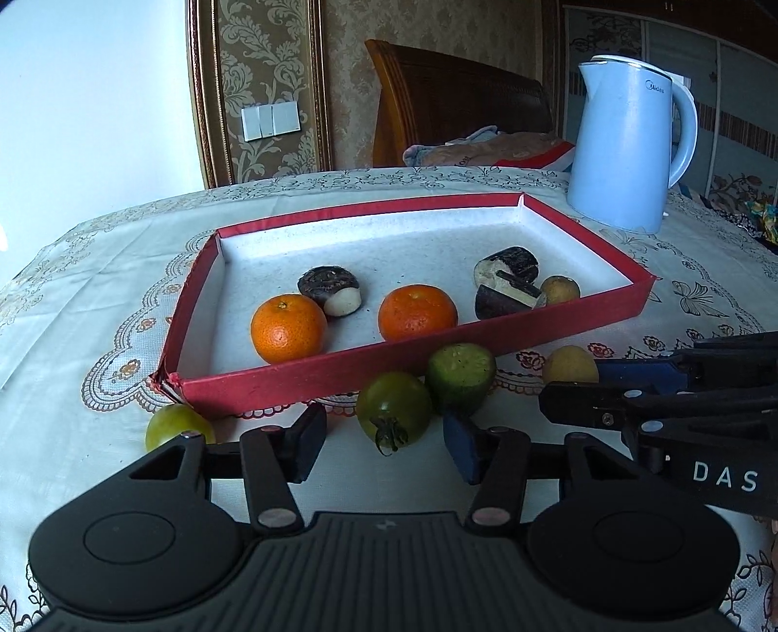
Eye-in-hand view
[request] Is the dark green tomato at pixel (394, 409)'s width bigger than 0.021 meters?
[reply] Yes
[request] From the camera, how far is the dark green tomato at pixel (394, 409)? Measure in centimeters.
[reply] Roughly 14.7 centimeters from the viewpoint.
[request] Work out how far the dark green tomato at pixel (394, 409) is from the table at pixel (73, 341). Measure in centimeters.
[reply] Just about 28.0 centimeters.
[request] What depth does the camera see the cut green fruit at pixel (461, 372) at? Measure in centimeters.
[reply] Its depth is about 15.9 centimeters.
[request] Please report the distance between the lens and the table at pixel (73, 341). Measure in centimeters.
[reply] I'd estimate 22.4 centimeters.
